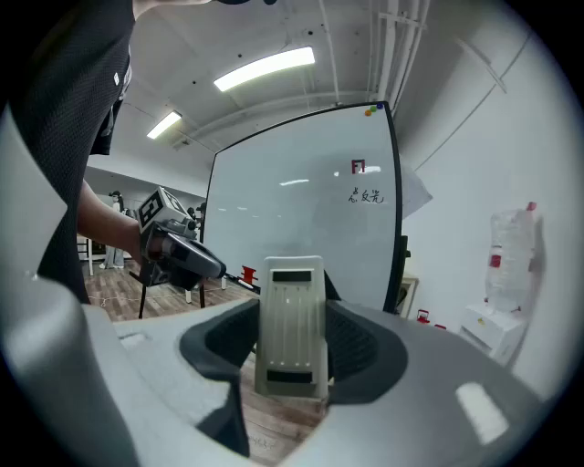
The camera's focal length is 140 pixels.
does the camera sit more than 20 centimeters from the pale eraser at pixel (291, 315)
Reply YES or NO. NO.
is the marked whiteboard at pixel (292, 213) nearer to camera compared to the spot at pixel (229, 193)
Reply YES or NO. YES.
